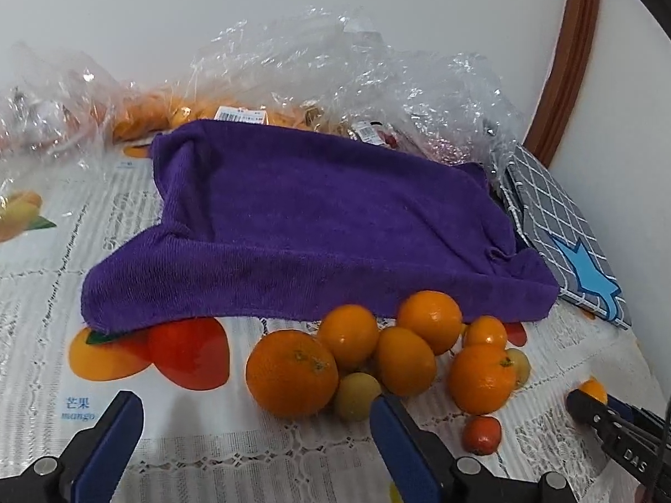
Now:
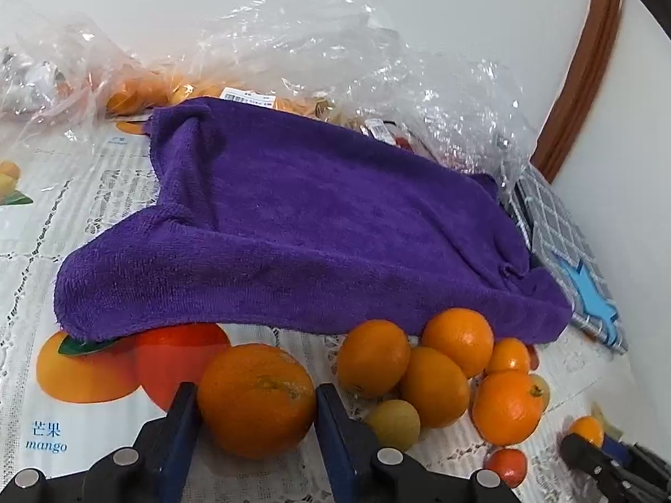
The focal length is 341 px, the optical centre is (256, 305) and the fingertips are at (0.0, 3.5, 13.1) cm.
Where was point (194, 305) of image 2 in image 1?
[195, 303]
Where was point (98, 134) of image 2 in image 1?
[108, 160]
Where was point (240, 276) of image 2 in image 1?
[229, 277]
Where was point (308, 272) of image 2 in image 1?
[285, 269]
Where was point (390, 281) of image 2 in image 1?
[356, 271]
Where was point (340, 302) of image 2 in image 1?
[318, 293]
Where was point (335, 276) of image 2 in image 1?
[306, 271]
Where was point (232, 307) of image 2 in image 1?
[226, 303]
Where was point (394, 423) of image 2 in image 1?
[360, 390]
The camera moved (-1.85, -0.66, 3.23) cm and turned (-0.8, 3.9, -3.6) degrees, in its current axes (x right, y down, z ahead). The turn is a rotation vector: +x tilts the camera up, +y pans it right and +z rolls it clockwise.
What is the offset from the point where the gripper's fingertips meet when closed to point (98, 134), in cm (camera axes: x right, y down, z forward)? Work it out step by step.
In image 1: (108, 160)
Lens distortion: too large to triangulate
Depth by eye ~ 24.9 cm
Right of the camera ~ -13.9 cm
Down from the camera ~ -15.0 cm
Offset = (right, down, depth) - fingertips = (-13.9, -15.0, 24.9) - (0.0, 3.5, 13.1) = (-13.9, -18.5, 11.8) cm
Between the fingers? no
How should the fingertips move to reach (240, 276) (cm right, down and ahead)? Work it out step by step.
In image 1: (229, 277)
Lens distortion: small
With the camera's turn undone = (229, 277) rotated by (0.8, -3.9, 3.6) degrees = (207, 270)
Parallax in x = 207 - 240 = -33 px
Pixels from centre = 207 - 256 = -49 px
Depth = (focal length * move right - pixels from centre * move ahead) / parallax = (341 * (-1.85) - (-49) * 3.23) / (-33) = (-630.85 - (-158.27)) / (-33) = -472.58 / (-33) = 14.3 cm
Right of the camera = (x - centre x) * depth / focal length = (240 - 256) * 14.3 / 341 = -0.7 cm
Down from the camera = (y - centre y) * depth / focal length = (276 - 305) * 14.3 / 341 = -1.2 cm
Offset = (right, down, depth) - fingertips = (-0.7, -1.2, 14.3) - (0.0, 3.5, 13.1) = (-0.7, -4.7, 1.2) cm
Between the fingers? no
